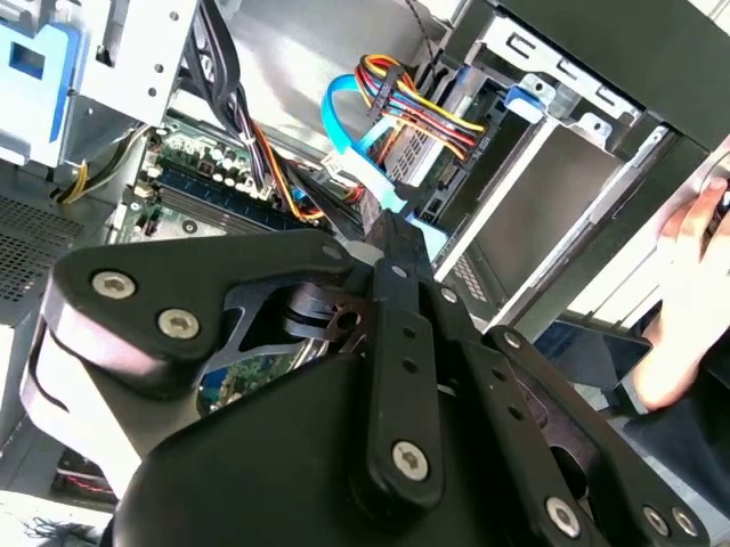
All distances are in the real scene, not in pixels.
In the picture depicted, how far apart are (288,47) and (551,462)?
32.3 centimetres

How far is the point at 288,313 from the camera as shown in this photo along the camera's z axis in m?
0.110

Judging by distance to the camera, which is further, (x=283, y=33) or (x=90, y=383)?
(x=283, y=33)

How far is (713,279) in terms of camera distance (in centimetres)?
40.6

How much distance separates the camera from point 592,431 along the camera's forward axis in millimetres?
96

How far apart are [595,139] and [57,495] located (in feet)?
1.324

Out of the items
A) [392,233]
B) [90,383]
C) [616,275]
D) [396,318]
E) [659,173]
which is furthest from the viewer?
[616,275]

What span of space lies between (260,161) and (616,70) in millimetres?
204

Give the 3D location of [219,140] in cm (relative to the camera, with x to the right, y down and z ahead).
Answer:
(-10.8, -9.7, 33.6)

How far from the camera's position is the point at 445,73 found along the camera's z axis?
25.4 centimetres

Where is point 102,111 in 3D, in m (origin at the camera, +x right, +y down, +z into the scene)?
(-0.129, -0.079, 0.221)

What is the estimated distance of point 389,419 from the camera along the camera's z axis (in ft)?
0.225

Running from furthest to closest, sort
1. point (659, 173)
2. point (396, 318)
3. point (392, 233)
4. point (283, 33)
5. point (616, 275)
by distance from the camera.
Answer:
point (616, 275) > point (283, 33) > point (659, 173) > point (392, 233) > point (396, 318)

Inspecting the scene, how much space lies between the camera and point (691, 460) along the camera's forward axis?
0.524m

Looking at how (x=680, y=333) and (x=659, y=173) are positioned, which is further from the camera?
(x=680, y=333)

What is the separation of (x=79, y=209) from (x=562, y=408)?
367mm

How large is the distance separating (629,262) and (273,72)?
1.242ft

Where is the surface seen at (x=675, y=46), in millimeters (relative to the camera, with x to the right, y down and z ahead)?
(123, -88, 176)

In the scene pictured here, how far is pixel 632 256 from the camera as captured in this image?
44.5 cm

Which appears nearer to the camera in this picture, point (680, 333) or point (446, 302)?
point (446, 302)

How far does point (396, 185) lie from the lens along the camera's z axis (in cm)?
16.7

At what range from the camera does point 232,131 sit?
28.3cm

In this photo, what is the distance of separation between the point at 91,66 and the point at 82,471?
0.288 metres
